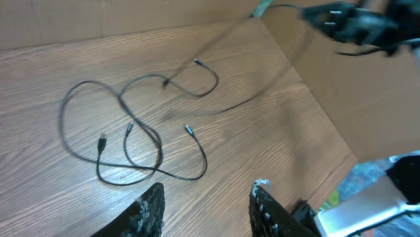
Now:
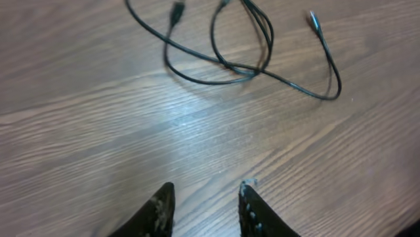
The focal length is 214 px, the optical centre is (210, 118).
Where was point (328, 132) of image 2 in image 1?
[205, 194]
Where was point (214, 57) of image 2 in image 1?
[129, 163]
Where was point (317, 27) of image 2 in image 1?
[191, 133]
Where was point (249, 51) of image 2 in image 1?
[151, 155]
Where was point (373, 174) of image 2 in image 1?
[236, 214]
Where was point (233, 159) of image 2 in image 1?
hidden
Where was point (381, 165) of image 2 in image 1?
[241, 208]
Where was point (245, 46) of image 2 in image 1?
[148, 152]
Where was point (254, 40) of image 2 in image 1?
[153, 147]
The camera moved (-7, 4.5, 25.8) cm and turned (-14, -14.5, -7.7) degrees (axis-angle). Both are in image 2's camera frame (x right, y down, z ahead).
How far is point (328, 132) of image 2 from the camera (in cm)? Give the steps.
In image 1: (205, 194)
Lens distortion: small
Without the rotation = (205, 194) rotated by (14, 14.5, 7.7) degrees = (252, 142)
Parallax in x = 252 - 328 = -76 px
Pixels from centre = 252 - 210 = 42 px
Depth = (focal length × move right - pixels from centre × move ahead) / parallax = (214 × (-7) - 42 × 25.8) / (-76) = (-1498 - 1083.6) / (-76) = -2581.6 / (-76) = 34.0 cm
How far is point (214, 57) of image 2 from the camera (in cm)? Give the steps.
In image 1: (129, 163)
Lens distortion: small
Without the rotation = (129, 163) rotated by (14, 14.5, 7.7) degrees = (186, 102)
Parallax in y = 102 - 57 = 45 px
Pixels from centre = 102 - 118 = -16 px
Depth = (focal length × move down - pixels from centre × move ahead) / parallax = (214 × 4.5 - (-16) × 25.8) / 45 = (963 - (-412.8)) / 45 = 1375.8 / 45 = 30.6 cm
